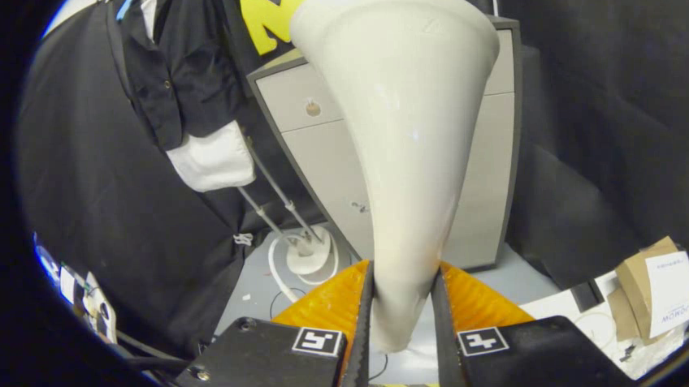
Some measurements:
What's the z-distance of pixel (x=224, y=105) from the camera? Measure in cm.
54.6 centimetres
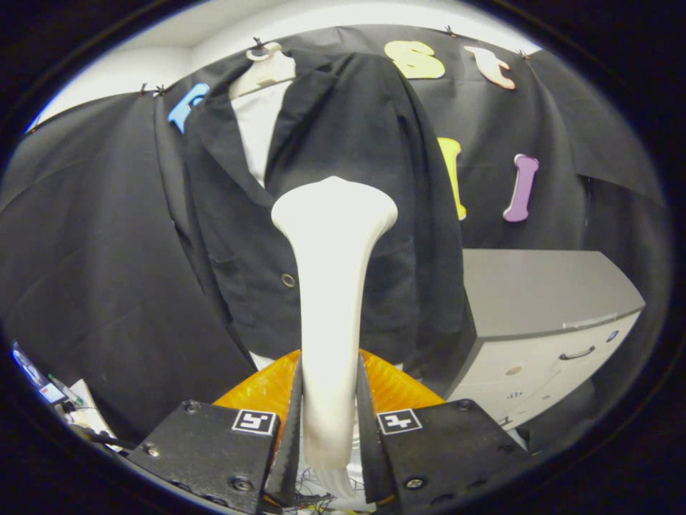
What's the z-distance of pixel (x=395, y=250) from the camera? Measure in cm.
28.0 centimetres
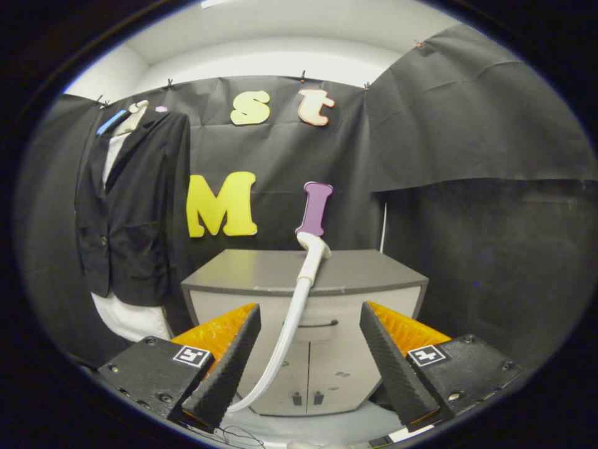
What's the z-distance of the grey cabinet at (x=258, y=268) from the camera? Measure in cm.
43.5 centimetres
